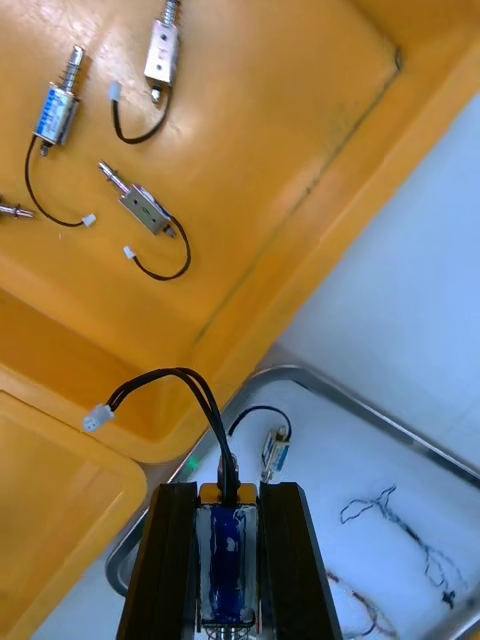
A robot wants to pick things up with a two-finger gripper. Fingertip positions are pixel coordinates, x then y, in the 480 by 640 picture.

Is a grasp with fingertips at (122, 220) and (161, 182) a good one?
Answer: Yes

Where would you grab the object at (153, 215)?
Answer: [[129, 228], [169, 186]]

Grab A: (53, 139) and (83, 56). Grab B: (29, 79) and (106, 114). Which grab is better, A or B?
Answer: B

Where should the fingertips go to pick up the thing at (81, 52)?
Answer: [[38, 81], [98, 111]]

